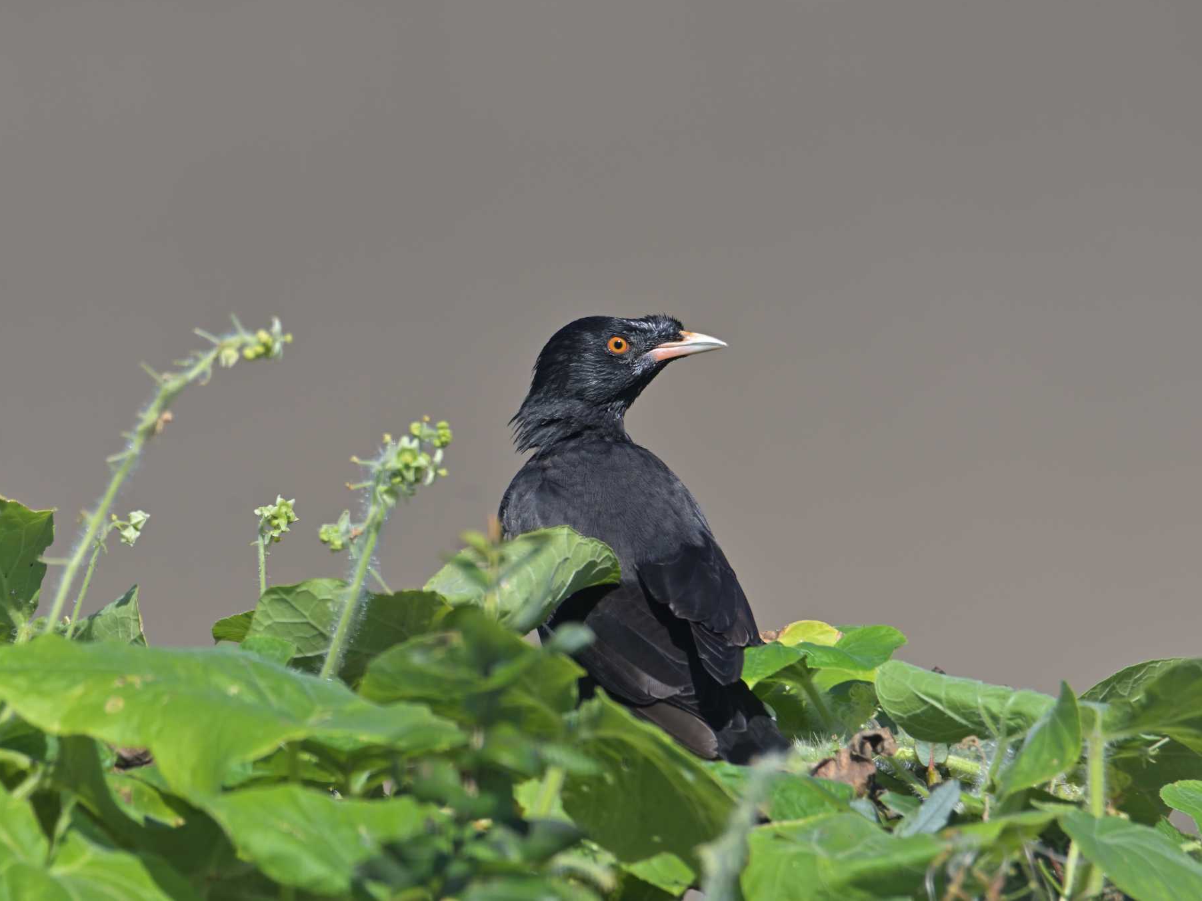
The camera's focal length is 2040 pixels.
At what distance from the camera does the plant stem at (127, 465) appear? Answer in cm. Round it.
76 centimetres.

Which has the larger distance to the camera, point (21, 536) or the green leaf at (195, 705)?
Point (21, 536).

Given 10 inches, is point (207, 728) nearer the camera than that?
No.

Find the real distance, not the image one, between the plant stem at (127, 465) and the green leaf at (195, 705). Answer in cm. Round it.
10 centimetres.

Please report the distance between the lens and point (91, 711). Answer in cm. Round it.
72 centimetres.

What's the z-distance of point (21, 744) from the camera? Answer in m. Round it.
0.75 metres.

